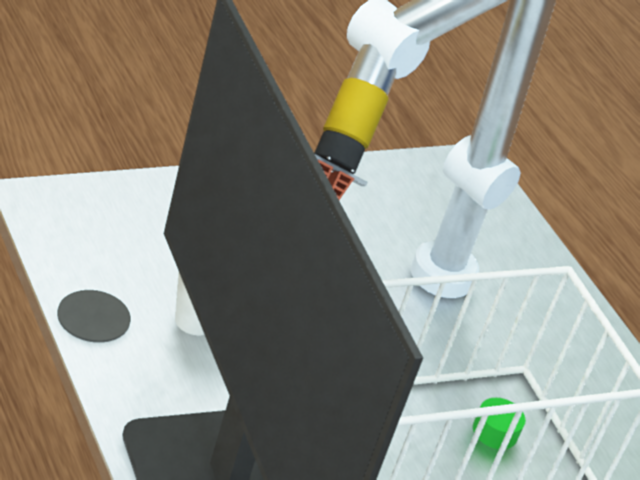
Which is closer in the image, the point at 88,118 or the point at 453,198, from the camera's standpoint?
the point at 453,198

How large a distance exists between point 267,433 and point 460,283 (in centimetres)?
61.0

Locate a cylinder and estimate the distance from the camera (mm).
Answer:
[498, 425], 2007 mm

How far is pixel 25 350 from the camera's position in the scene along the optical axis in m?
3.132

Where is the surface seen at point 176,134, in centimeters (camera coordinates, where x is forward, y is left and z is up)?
(380.1, 34.3, 25.2)

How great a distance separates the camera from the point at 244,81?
168.8 centimetres

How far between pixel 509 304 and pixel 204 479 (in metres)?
0.598

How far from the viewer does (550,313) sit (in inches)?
81.67

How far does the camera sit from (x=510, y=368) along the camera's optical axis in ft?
6.985

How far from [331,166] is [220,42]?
25.2 centimetres

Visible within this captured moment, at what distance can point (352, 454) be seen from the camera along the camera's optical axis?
4.856 feet

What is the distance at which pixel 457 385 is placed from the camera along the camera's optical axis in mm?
2094

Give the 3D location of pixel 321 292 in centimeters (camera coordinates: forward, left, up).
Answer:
(152.8, -0.1, -5.0)

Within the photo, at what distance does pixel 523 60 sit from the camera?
6.502ft

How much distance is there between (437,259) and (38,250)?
54.7 centimetres

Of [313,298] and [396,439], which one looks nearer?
[313,298]

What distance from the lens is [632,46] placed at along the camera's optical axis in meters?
4.672

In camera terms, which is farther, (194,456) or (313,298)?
(194,456)
